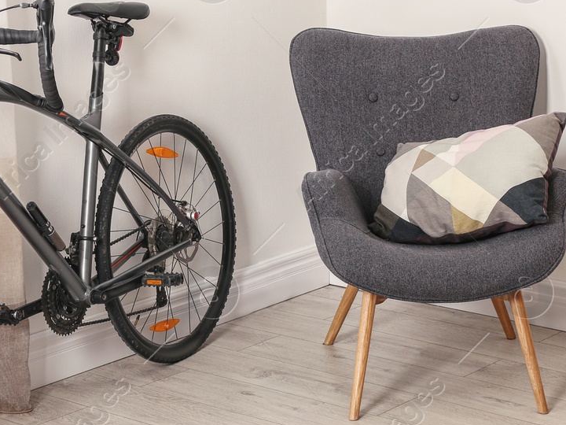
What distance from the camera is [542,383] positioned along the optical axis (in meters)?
3.01

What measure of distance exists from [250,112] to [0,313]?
4.00 ft

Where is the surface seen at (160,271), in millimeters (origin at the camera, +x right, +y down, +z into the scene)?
(-339, 162, 3210)

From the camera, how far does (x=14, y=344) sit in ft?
9.66

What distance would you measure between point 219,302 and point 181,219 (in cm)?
38

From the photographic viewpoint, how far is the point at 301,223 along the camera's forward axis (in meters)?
3.95

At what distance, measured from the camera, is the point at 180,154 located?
3426 mm

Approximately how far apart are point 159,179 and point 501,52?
1.07 meters

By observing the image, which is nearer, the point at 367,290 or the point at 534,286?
the point at 367,290

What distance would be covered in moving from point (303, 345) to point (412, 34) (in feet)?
3.54

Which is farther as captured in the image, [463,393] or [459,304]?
[459,304]

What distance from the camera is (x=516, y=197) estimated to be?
9.56ft

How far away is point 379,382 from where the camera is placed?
312 cm

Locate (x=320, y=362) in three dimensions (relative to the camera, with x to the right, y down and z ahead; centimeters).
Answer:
(11, 43, 329)

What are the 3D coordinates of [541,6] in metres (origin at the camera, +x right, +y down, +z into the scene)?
(0.78, -0.62, 3.36)

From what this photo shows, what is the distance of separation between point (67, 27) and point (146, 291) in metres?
0.80

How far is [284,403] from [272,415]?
0.27 feet

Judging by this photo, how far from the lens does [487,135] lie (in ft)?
9.93

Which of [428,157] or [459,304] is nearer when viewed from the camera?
[428,157]

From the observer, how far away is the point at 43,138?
308 cm

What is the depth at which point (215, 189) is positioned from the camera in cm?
358
